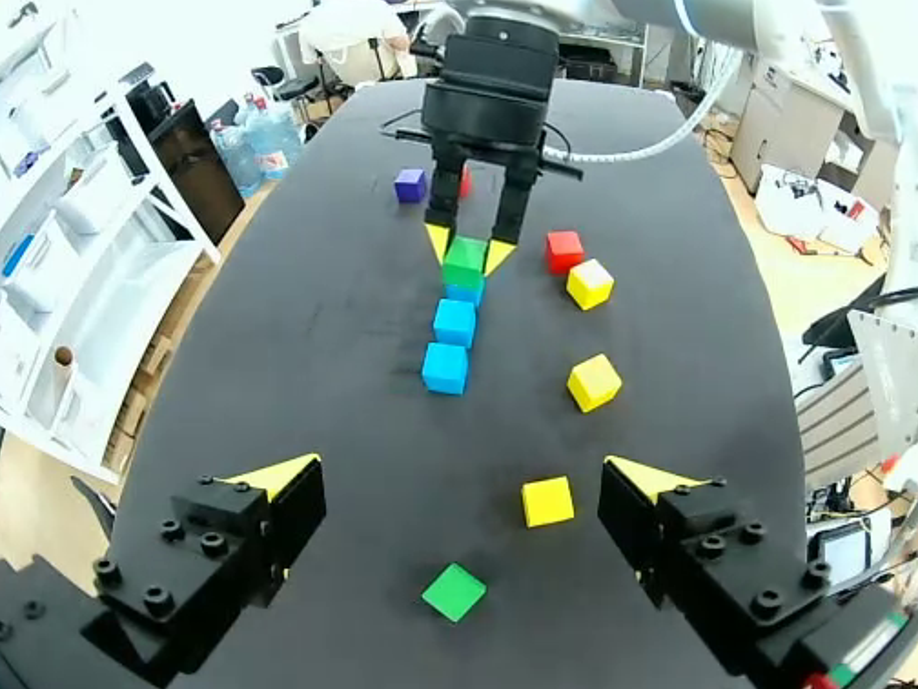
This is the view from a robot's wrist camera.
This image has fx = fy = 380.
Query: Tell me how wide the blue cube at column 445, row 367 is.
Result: approx. 35 millimetres
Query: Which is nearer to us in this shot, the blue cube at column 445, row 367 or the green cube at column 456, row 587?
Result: the green cube
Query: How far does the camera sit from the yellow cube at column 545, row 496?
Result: approx. 238 millimetres
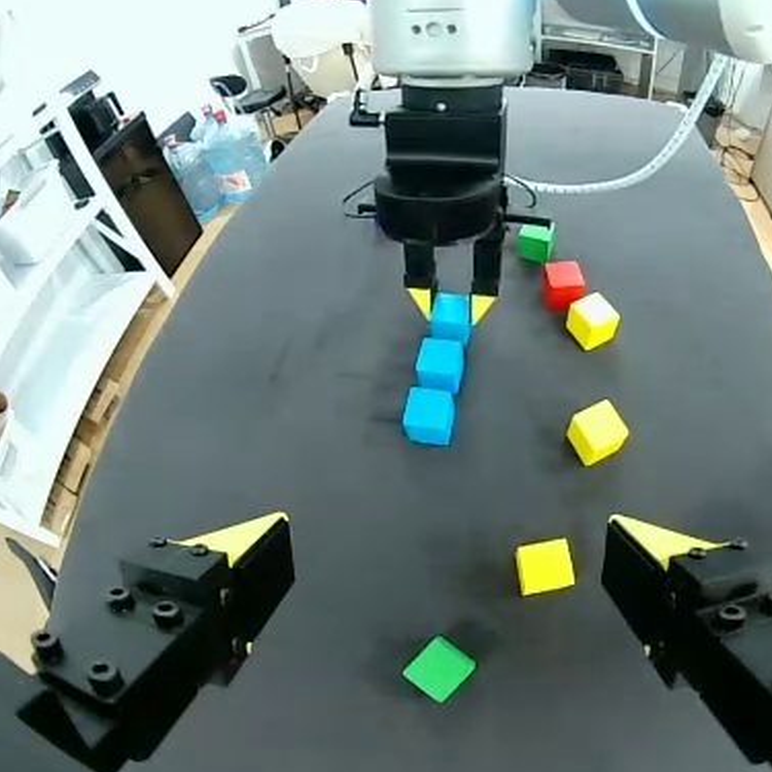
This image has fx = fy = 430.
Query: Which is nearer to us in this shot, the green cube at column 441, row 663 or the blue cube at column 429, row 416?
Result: the green cube
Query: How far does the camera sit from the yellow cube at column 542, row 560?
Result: approx. 239 millimetres
